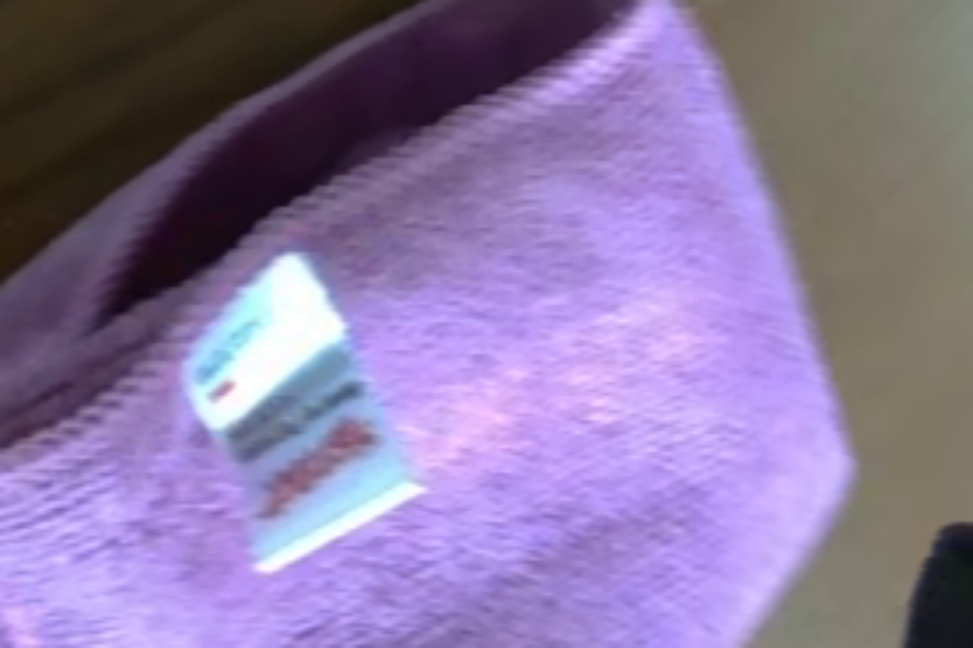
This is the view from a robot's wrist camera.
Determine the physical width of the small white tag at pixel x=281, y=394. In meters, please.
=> roughly 0.019 m
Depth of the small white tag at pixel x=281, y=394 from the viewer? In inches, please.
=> The small white tag at pixel x=281, y=394 sits about 5.6 in away.
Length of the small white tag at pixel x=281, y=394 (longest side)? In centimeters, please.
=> It's 3.0 cm long.
